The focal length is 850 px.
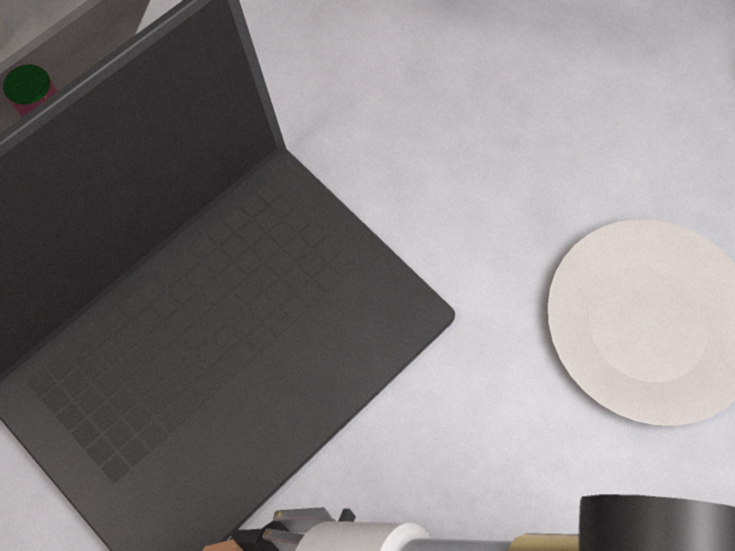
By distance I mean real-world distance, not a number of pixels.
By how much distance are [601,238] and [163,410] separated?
1.306ft

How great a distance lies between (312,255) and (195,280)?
102 mm

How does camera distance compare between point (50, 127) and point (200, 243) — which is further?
point (200, 243)

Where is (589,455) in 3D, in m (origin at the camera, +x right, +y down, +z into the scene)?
(0.181, 0.147, 0.691)

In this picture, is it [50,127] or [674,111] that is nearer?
[50,127]

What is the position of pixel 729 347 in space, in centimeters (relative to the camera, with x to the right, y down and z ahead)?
(30.6, 6.1, 71.4)

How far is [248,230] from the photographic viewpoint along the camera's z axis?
73.4 cm

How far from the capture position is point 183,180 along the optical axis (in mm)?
689

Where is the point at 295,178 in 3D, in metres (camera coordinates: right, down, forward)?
(-0.064, -0.086, 0.754)

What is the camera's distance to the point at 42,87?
4.391ft

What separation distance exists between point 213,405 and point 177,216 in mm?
162

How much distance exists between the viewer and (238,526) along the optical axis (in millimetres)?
654

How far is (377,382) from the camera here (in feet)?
2.28

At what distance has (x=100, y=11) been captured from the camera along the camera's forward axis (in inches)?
57.42

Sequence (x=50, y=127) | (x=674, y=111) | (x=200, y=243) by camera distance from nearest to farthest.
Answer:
(x=50, y=127)
(x=200, y=243)
(x=674, y=111)

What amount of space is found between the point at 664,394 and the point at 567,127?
0.859 feet

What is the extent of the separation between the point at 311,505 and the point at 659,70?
0.52 meters

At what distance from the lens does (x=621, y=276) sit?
74.1 cm

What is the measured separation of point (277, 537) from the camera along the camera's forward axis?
53.7 cm

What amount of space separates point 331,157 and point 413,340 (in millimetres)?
190

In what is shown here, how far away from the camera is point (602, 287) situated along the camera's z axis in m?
0.74

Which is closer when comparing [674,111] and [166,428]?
[166,428]

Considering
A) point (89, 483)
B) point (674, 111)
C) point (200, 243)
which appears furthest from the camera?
point (674, 111)
